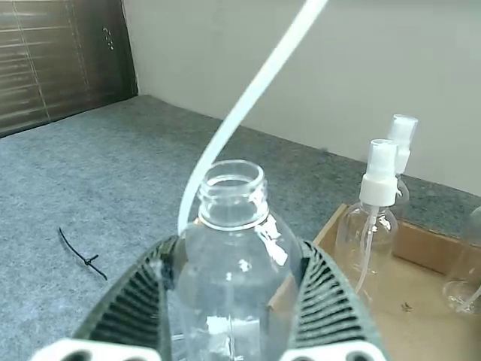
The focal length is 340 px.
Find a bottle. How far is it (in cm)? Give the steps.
Pixel: (243, 252)
Opposite edges: (188, 260), (300, 260)
Size in the image = 300 - 188 = 112 px
Physical size ~ 3.6 cm
Distance = focal length * physical size / size in the image = 340 * 3.6 / 112 = 10.9 cm
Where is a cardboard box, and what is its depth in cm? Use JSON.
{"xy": [428, 332], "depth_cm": 26.6}
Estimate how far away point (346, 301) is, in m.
0.089
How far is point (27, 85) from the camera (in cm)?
60.6
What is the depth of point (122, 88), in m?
0.729
